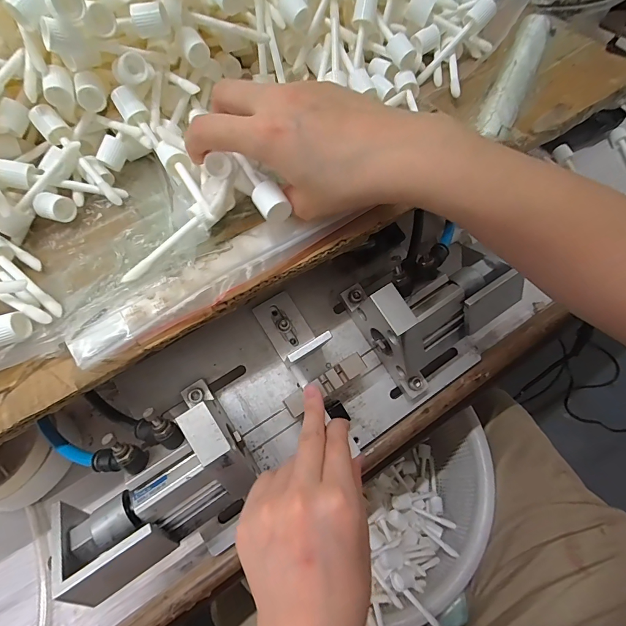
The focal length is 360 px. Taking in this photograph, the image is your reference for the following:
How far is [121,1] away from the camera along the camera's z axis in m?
0.238

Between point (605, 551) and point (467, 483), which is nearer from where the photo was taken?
point (605, 551)

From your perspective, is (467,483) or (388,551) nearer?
(388,551)

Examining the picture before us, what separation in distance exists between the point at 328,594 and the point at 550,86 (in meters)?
0.409

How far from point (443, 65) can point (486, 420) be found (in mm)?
437

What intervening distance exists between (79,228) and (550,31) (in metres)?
0.447

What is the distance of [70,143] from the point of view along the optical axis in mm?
263

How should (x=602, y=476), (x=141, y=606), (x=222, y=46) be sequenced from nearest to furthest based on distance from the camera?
1. (x=141, y=606)
2. (x=222, y=46)
3. (x=602, y=476)

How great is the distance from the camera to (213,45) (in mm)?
312

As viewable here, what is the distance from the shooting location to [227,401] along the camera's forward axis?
11.83 inches

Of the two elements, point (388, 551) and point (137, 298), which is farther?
point (388, 551)

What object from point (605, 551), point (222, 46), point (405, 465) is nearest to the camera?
point (222, 46)

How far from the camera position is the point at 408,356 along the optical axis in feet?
0.889

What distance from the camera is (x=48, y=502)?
0.323 meters

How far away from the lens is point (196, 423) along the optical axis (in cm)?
23.0

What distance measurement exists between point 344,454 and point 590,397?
1029 millimetres

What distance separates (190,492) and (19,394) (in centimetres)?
12.0

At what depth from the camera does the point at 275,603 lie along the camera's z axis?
18.6 centimetres

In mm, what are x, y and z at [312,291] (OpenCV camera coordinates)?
(-1, -19, 331)

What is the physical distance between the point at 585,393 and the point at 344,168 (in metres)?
1.083

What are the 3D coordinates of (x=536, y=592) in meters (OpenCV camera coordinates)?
(0.220, 0.274, 0.355)

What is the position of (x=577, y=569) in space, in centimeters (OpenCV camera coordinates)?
(26.3, 25.5, 35.8)

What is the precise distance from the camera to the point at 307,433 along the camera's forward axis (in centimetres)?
23.5
